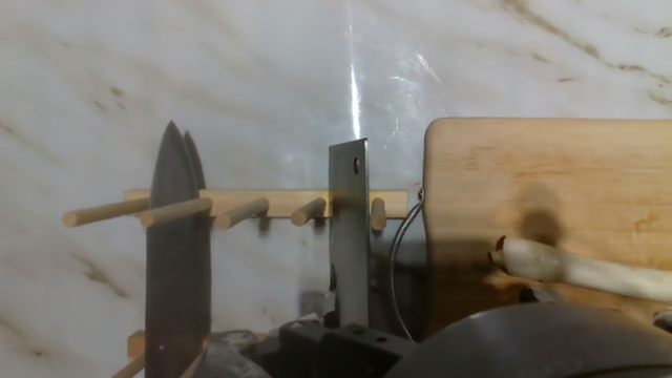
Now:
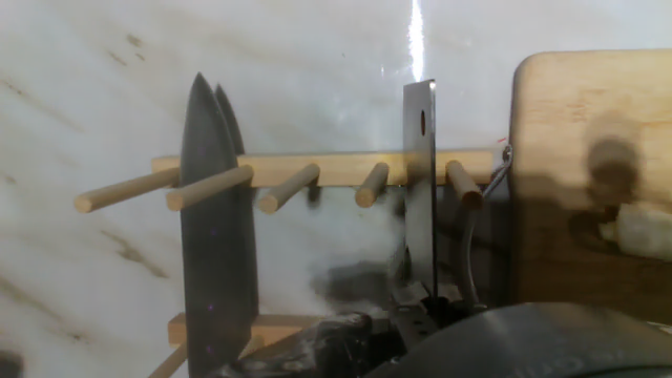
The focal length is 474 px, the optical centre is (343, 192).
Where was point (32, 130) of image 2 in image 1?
[17, 163]
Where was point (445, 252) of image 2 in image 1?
[373, 276]
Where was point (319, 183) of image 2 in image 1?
[268, 214]
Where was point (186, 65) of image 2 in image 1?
[160, 113]
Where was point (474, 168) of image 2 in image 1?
[394, 204]
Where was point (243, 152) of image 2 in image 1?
[204, 187]
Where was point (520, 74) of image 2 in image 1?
[428, 133]
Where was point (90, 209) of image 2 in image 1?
[75, 224]
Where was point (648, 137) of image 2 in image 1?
[525, 183]
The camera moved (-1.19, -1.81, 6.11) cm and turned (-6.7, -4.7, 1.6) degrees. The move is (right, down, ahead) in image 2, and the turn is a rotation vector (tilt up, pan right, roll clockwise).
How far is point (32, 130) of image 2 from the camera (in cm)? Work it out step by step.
Match in image 1: (17, 163)
Lens distortion: small
Corrected for the turn = (17, 163) rotated by (6.7, 4.7, -1.6) degrees = (66, 118)
Parallax in x = 66 − 32 = 34 px
Pixels from centre = 66 − 343 = -277 px
Depth = (focal length × move right − pixels from centre × move ahead) / parallax = (474 × (-1.19) − (-277) × 6.11) / 34 = (-564.06 − (-1692.47)) / 34 = 1128.41 / 34 = 33.2 cm
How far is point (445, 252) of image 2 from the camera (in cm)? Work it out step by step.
Match in image 1: (373, 276)
Lens distortion: small
Corrected for the turn = (373, 276) rotated by (6.7, 4.7, -1.6) degrees = (413, 219)
Parallax in y = 219 − 252 = -33 px
Pixels from centre = 219 − 192 = 27 px
Depth = (focal length × move down − pixels from centre × move ahead) / parallax = (474 × (-1.81) − 27 × 6.11) / (-33) = (-857.94 − 164.97) / (-33) = -1022.91 / (-33) = 31.0 cm
